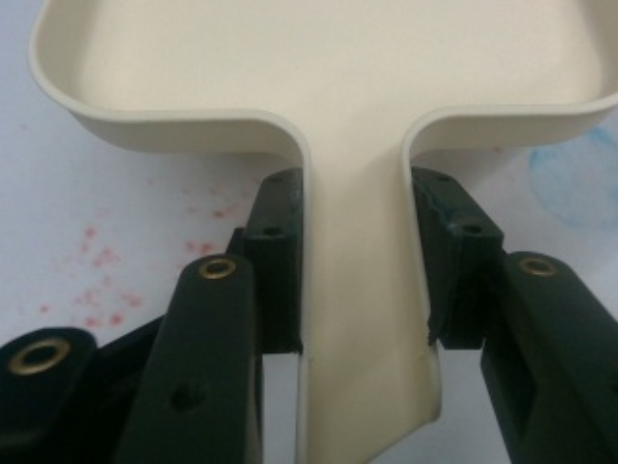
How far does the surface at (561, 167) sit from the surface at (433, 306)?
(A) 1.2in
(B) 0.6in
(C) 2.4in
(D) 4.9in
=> D
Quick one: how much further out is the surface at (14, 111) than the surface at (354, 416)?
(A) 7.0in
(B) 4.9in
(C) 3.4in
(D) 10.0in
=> B
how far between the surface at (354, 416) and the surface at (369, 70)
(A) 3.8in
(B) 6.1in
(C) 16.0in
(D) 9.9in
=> A
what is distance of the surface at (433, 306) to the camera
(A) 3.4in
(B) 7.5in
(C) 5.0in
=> A
